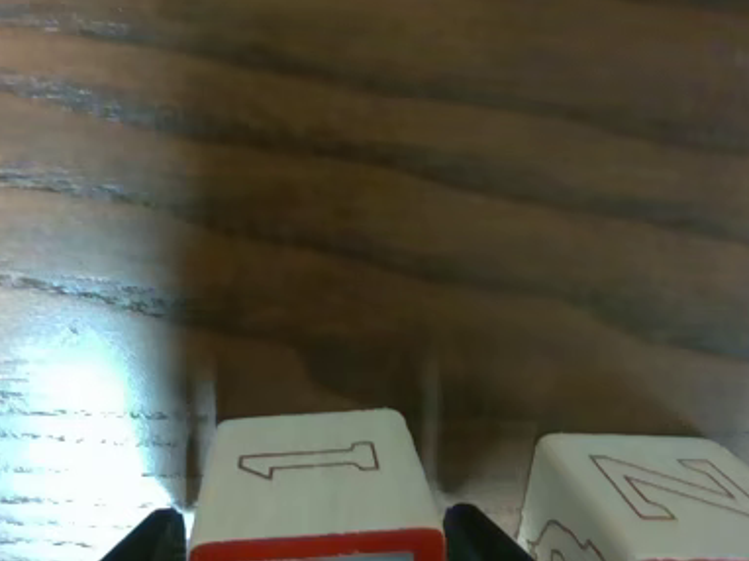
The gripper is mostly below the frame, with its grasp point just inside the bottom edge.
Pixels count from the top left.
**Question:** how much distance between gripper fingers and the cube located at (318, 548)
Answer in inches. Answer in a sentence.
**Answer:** The gap from the gripper tips to the cube located at (318, 548) is around 0.9 inches.

